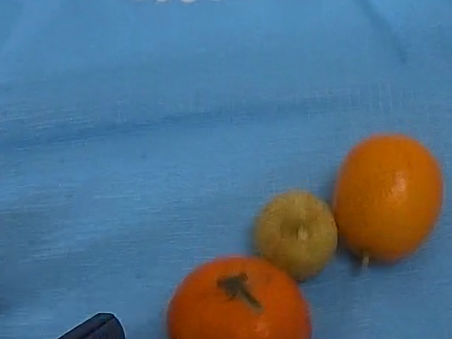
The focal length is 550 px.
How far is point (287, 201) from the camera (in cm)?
16.3
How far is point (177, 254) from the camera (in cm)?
16.5
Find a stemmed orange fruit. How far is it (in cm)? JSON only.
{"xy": [238, 336], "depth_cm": 12.5}
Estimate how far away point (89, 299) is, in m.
0.15
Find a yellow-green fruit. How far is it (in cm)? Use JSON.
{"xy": [296, 236], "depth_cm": 15.7}
